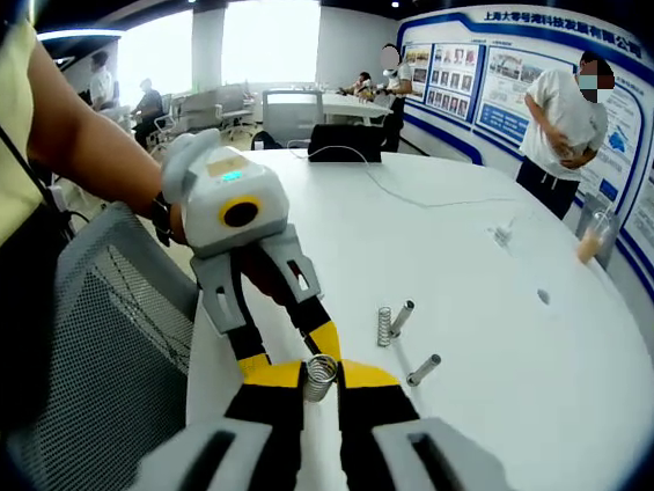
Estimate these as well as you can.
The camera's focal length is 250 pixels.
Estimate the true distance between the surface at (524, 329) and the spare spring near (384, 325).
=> 0.25m.
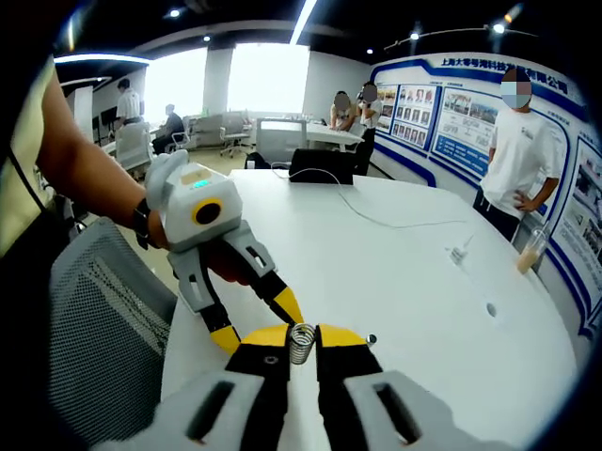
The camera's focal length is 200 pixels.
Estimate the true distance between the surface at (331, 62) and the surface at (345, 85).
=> 0.70m.
